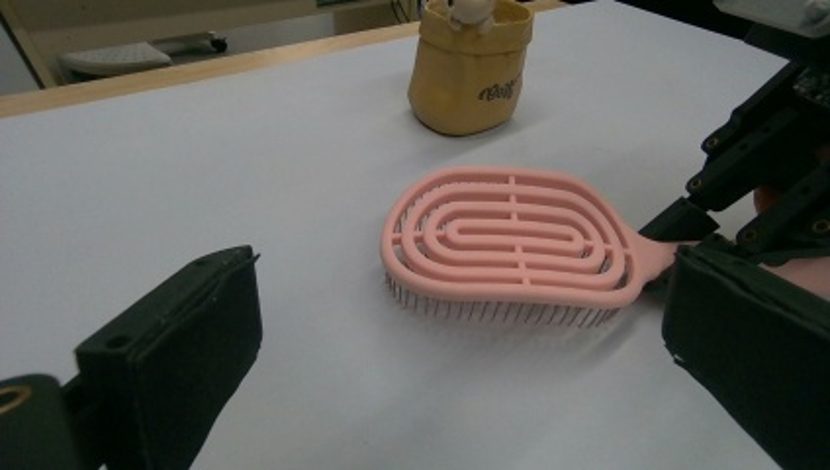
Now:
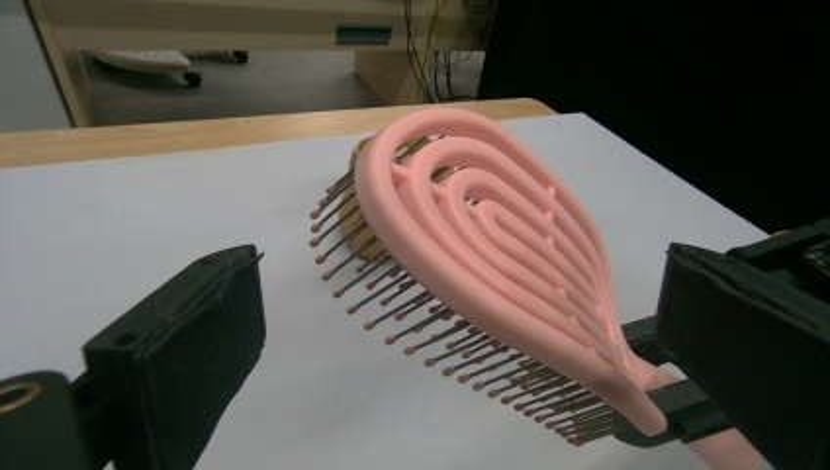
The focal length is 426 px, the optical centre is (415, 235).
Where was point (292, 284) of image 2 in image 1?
[382, 165]
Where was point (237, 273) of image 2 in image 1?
on the gripper
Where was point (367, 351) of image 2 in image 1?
hidden
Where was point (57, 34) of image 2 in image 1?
[35, 39]
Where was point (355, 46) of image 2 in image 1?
[335, 6]
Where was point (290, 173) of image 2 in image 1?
[337, 78]
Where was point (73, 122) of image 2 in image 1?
hidden
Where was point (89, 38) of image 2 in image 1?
[65, 39]
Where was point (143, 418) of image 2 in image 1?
on the gripper
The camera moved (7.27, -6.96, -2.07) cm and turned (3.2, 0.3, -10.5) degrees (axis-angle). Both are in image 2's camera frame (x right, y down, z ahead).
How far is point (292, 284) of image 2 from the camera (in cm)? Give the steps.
Same point in image 1: (382, 165)
Lens distortion: small
With the camera's turn undone = (382, 165) rotated by (-3.2, -0.3, 10.5) degrees = (391, 184)
Parallax in y = 184 - 284 = -100 px
Pixels from centre = 184 - 235 = -51 px
Depth = (focal length · move down - pixels from centre · move ahead) / parallax = (426 · (-6.96) - (-51) · (-2.07)) / (-100) = (-2964.96 - 105.57) / (-100) = -3070.53 / (-100) = 30.7 cm
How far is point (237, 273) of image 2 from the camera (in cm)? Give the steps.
Same point in image 1: it moves with the camera, so can't triangulate
Depth ≈ 7.9 cm
